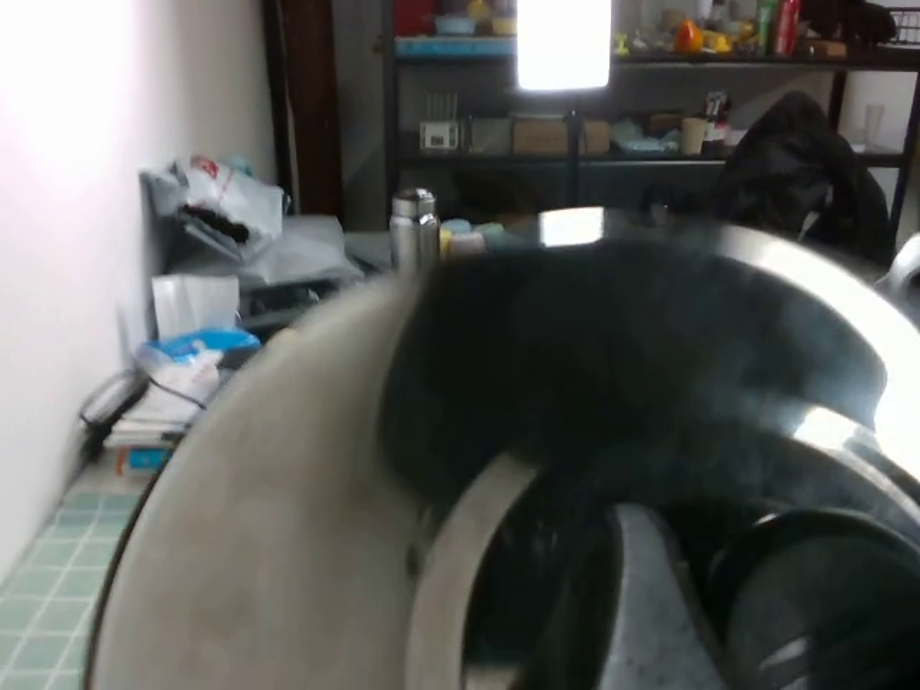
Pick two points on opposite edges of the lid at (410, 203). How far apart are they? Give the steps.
Physical span: about 8.8 cm
Edges: (393, 203), (434, 203)
Span in pixels = 434 - 393 = 41 px
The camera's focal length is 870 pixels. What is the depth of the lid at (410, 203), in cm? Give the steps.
Depth = focal length * physical span / span in pixels = 870 * 8.8 / 41 = 186.7 cm
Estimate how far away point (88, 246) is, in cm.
115.6
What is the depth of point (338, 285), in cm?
173.4
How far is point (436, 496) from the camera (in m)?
0.14
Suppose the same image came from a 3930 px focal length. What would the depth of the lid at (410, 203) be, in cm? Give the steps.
Depth = focal length * physical span / span in pixels = 3930 * 8.8 / 41 = 843.5 cm
